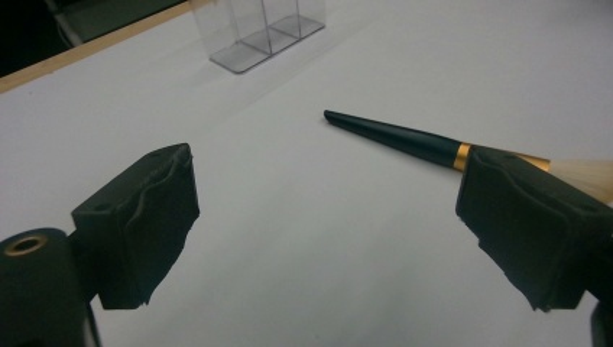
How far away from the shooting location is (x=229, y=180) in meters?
0.216

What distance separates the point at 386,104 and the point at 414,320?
0.166 meters

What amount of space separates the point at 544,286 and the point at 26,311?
0.324 feet

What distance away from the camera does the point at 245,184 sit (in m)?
0.212

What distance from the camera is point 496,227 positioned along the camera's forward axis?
0.081 m

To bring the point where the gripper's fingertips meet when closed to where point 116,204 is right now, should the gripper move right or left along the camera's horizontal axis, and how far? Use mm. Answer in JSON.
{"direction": "left", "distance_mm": 44}

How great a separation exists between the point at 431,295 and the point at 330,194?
3.17 inches

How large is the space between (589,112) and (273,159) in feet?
0.760

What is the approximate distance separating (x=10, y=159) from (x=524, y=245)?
1.129ft

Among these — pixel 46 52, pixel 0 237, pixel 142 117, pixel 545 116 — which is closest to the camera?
pixel 0 237

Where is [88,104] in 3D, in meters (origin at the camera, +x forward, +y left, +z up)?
(0.299, 0.209, 0.066)

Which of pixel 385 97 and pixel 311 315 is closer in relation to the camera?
pixel 311 315

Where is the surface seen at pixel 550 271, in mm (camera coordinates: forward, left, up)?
(67, -52, -21)

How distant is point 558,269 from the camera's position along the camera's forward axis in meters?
0.065

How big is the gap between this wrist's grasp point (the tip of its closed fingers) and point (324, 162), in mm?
111

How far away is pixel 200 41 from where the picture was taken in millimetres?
370

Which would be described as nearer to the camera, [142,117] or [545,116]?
[545,116]

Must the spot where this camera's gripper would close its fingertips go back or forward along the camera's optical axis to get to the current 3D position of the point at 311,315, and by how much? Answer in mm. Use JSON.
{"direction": "forward", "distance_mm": 44}

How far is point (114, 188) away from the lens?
0.234ft

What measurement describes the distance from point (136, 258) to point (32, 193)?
225 mm

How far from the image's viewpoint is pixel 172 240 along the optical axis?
0.270ft

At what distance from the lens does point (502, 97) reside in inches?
9.70

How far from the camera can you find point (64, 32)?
53.30 inches

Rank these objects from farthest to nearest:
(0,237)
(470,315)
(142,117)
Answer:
(142,117), (0,237), (470,315)

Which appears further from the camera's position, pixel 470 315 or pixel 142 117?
pixel 142 117

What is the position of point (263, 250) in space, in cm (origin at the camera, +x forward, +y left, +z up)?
(17.7, 2.4, -4.4)

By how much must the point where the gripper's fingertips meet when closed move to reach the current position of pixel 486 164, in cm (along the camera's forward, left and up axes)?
(-2.4, -4.3, -0.2)
